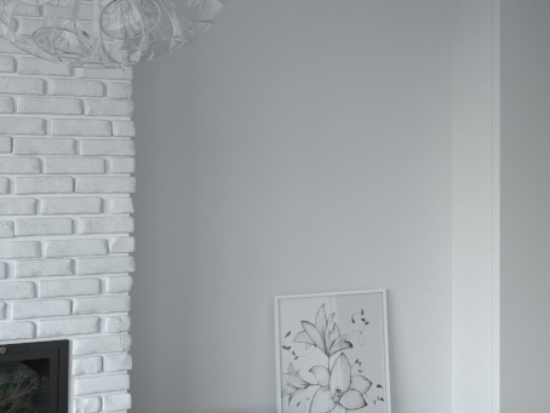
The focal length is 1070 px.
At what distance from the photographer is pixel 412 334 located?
18.7ft

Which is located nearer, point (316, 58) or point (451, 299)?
point (316, 58)

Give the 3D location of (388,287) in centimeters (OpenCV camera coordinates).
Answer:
(59, 42, 561)

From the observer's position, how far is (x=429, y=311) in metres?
5.73

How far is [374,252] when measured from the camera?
5.56 m

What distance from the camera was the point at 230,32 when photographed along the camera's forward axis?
5166 millimetres

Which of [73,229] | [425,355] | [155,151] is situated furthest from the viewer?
[425,355]

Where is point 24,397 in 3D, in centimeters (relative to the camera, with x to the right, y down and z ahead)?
(-93, 71, 422)

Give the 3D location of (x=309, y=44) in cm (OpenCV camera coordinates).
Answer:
(17, -81, 536)

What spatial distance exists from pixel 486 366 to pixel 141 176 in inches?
79.8

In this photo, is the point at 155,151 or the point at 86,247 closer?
the point at 86,247

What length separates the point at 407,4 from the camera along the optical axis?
221 inches

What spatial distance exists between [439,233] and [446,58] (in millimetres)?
945

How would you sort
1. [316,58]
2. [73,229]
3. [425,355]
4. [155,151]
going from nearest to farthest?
1. [73,229]
2. [155,151]
3. [316,58]
4. [425,355]

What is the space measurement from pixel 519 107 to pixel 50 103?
2.47 m

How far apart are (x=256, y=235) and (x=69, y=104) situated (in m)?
1.36

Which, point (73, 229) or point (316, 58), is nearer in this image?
point (73, 229)

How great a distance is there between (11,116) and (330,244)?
1.88 meters

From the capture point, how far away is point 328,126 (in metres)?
5.42

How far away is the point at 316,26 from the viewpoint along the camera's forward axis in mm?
5369

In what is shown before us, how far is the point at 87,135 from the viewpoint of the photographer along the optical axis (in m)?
4.27

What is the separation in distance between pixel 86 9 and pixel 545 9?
2.53m

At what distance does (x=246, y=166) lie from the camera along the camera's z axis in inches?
206
